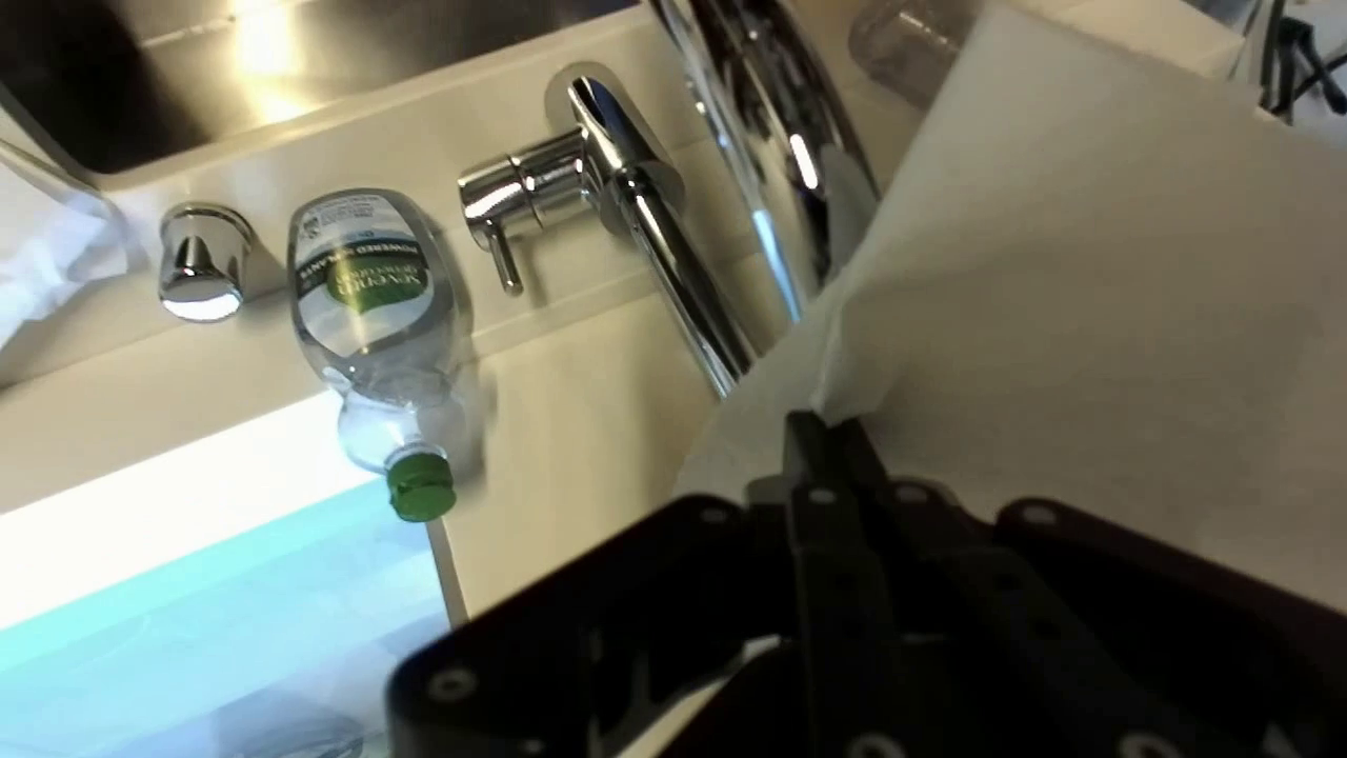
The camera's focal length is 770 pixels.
To pan the camera from the dish soap bottle seen at (372,291) toward the faucet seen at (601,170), which way should it turn, right or left?
1) left
2) right
2
Ranked by vertical place in the image, with rank 1 nearest the top edge, which of the faucet or the dish soap bottle seen at (372,291) has the lower-numbered rank?
1) the dish soap bottle
2) the faucet
2
If the faucet is struck on the side facing away from the dish soap bottle seen at (372,291), which way does it get knocked from the camera's view, left or right?
1) left
2) right
1
Treating the picture as a map oriented with north at the top, which is further south: the dish soap bottle seen at (372,291) or the faucet?
1) the dish soap bottle
2) the faucet
1
